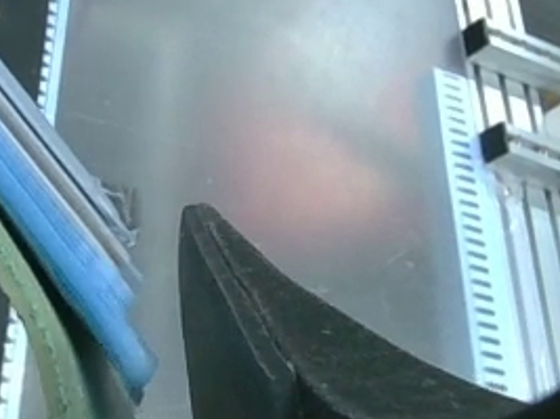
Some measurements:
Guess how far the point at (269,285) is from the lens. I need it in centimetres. Close to 11 centimetres.
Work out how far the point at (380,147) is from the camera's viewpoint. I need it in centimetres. I'd say 73 centimetres.
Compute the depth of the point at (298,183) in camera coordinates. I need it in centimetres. About 67 centimetres.
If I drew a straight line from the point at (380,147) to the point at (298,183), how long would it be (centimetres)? Roughly 10 centimetres.
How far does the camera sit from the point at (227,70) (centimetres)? Around 67 centimetres.
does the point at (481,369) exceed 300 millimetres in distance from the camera Yes.
